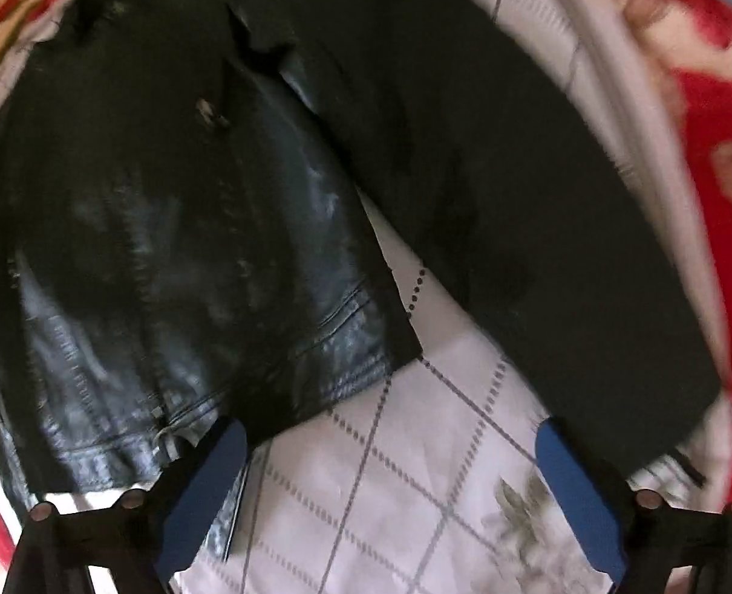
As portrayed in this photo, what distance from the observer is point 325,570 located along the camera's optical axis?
12.0 cm

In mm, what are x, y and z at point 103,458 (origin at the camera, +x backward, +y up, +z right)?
(-125, -69, -119)

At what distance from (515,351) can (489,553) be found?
8.1cm

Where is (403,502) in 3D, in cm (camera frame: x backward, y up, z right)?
(-11.7, -7.2, 1.3)

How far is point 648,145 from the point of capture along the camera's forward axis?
101mm

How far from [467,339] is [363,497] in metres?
0.066

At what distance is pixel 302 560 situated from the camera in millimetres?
121

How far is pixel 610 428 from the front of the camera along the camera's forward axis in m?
0.106

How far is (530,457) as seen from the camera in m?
0.112

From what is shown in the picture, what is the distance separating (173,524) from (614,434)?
138 mm

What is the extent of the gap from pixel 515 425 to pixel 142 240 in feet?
0.486

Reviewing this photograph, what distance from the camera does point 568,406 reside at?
109 millimetres

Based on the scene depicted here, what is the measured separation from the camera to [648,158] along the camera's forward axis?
10.1 centimetres

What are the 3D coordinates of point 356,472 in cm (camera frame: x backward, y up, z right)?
(-11.8, -6.0, -0.4)

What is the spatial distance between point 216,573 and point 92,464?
0.077m

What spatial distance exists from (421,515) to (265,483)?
0.059 metres

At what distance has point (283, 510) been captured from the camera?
12.2 centimetres

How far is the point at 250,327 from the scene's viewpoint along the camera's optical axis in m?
0.119
